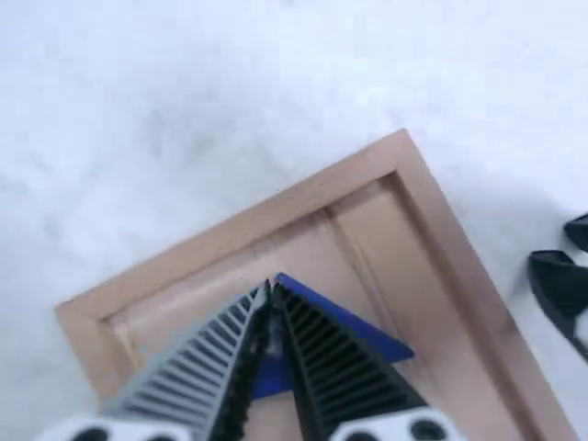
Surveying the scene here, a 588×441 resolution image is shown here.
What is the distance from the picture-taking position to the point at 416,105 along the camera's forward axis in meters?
0.14

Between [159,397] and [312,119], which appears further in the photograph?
[312,119]

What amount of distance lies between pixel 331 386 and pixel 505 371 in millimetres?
79

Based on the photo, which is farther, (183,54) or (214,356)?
(183,54)

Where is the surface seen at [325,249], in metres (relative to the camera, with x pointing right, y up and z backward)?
(0.011, -0.009, -0.140)

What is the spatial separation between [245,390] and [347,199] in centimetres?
6.9

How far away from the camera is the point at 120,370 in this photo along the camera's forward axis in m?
0.14

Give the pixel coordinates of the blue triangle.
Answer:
(368, 333)

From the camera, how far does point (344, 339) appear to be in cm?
10.2

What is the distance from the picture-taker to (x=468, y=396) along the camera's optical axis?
137mm

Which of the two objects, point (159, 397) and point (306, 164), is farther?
point (306, 164)

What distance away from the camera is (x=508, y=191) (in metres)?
0.14

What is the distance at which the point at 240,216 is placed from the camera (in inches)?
5.38

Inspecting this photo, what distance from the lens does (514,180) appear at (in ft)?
0.44

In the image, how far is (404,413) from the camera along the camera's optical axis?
0.08m

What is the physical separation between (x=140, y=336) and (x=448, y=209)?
11.0 cm

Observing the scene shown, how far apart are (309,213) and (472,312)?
2.48 inches

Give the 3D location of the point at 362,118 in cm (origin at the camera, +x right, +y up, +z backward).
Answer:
(2.3, 3.4, -13.6)
